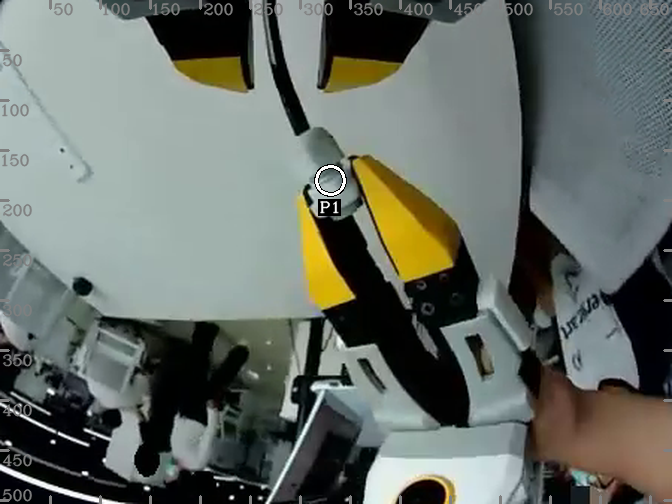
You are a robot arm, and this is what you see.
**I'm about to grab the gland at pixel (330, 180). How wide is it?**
Approx. 1.6 cm.

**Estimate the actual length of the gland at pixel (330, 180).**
Approx. 3.5 cm.

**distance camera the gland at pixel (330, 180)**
Approx. 11.2 cm.

